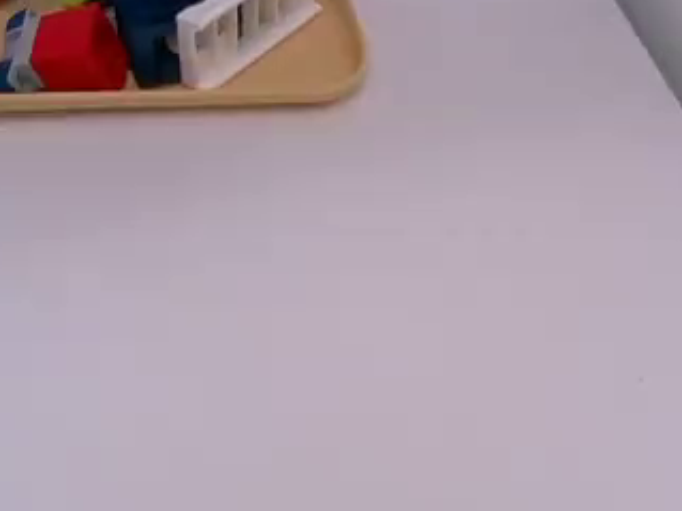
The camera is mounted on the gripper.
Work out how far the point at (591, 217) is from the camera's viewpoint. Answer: ~16.4in
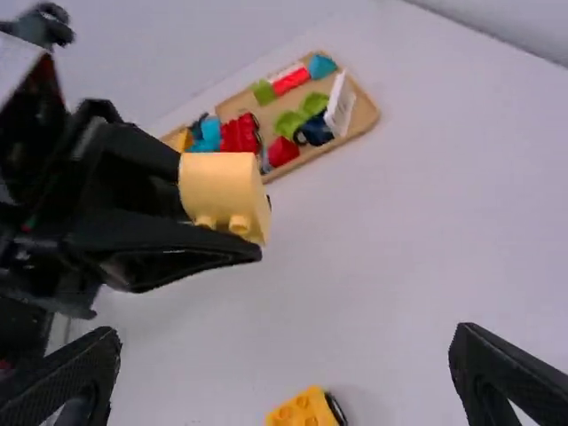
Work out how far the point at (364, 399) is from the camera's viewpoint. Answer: ~10.6in
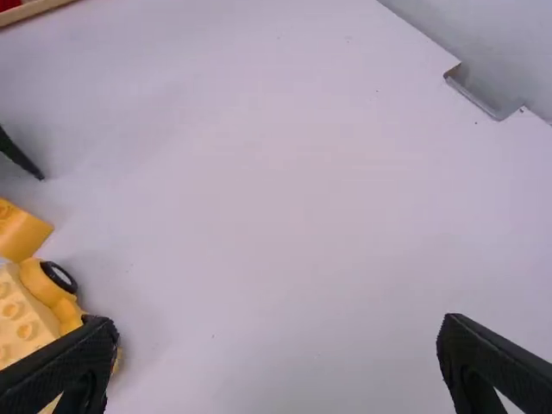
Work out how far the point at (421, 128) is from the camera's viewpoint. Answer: ~10.8in
